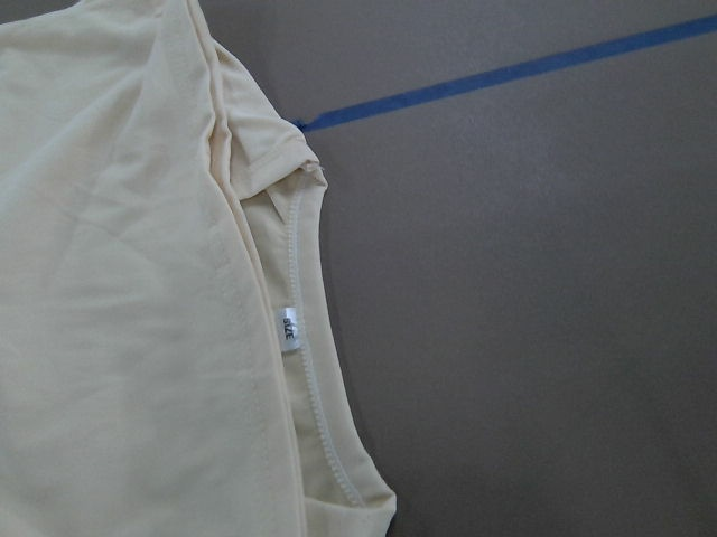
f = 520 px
1. dist the point at (x=698, y=345) to the point at (x=688, y=104)?
A: 21.9 centimetres
B: 6.6 centimetres
C: 40.1 centimetres
D: 12.0 centimetres
D
2. please estimate depth for the point at (x=441, y=483)
A: 10.5 centimetres
B: 40.4 centimetres
C: 5.4 centimetres
D: 20.6 centimetres
D
3. i need the depth for the point at (x=698, y=345)
A: 8.6 centimetres
B: 21.0 centimetres
C: 13.5 centimetres
D: 5.5 centimetres
B
4. Depth check: which is nearer the camera, the point at (x=333, y=471) or the point at (x=688, y=104)?
A: the point at (x=333, y=471)
B: the point at (x=688, y=104)
A
5. How far does the camera sit from the point at (x=691, y=278)?
A: 22.0 centimetres
B: 32.5 centimetres
A
6. nearer the camera? the point at (x=57, y=266) or the point at (x=641, y=394)
A: the point at (x=57, y=266)
B: the point at (x=641, y=394)
B
